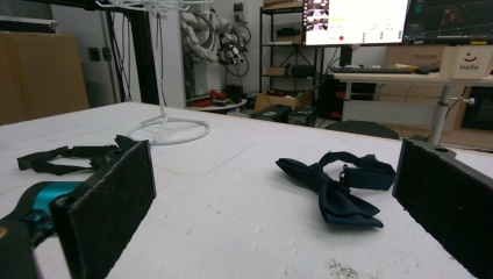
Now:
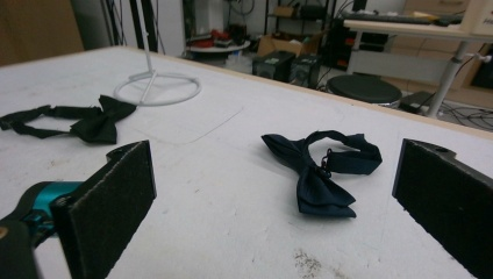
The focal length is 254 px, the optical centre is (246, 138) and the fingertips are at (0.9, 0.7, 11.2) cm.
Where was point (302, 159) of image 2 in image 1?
[319, 177]
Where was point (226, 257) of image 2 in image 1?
[256, 271]
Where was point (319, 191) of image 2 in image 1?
[342, 202]
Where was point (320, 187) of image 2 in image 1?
[342, 199]
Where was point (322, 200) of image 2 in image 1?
[347, 209]
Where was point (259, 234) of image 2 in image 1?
[288, 248]
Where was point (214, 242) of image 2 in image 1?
[242, 257]
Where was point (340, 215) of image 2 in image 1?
[367, 224]
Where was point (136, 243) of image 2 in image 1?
[162, 262]
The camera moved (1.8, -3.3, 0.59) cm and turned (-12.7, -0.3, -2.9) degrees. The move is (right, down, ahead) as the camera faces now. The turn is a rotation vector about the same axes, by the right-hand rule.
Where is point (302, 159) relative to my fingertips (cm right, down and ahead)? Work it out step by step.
In image 1: (319, 177)
Lens distortion: small
Corrected for the turn = (319, 177) rotated by (12.7, 0.3, 2.9) degrees = (319, 124)
Shift in y = 124 − 159 = -35 px
Pixels from centre = 124 − 138 = -14 px
Depth = (focal length × move down − pixels from centre × move ahead) ÷ shift = (254 × (-3.3) − (-14) × 0.59) ÷ (-35) = (-838.2 − (-8.26)) ÷ (-35) = -829.94 ÷ (-35) = 23.7 cm
Right of the camera = (x − centre x) × depth ÷ focal length = (302 − 246) × 23.7 ÷ 254 = 5.2 cm
Down from the camera = (y − centre y) × depth ÷ focal length = (159 − 138) × 23.7 ÷ 254 = 2.0 cm
From the fingertips = (right, down, depth) − fingertips = (5.2, 2.0, 23.7) − (0.9, 0.7, 11.2) = (4.3, 1.3, 12.5) cm
Between the fingers? no
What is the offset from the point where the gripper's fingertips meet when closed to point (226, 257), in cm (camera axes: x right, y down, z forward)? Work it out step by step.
In image 1: (256, 271)
Lens distortion: small
Corrected for the turn = (256, 271) rotated by (12.7, 0.3, 2.9) degrees = (252, 206)
Shift in y = 206 − 257 = -51 px
Pixels from centre = 206 − 138 = 68 px
Depth = (focal length × move down − pixels from centre × move ahead) ÷ shift = (254 × (-3.3) − 68 × 0.59) ÷ (-51) = (-838.2 − 40.12) ÷ (-51) = -878.32 ÷ (-51) = 17.2 cm
Right of the camera = (x − centre x) × depth ÷ focal length = (226 − 246) × 17.2 ÷ 254 = -1.4 cm
Down from the camera = (y − centre y) × depth ÷ focal length = (257 − 138) × 17.2 ÷ 254 = 8.1 cm
From the fingertips = (right, down, depth) − fingertips = (-1.4, 8.1, 17.2) − (0.9, 0.7, 11.2) = (-2.3, 7.4, 6.0) cm
Between the fingers? no
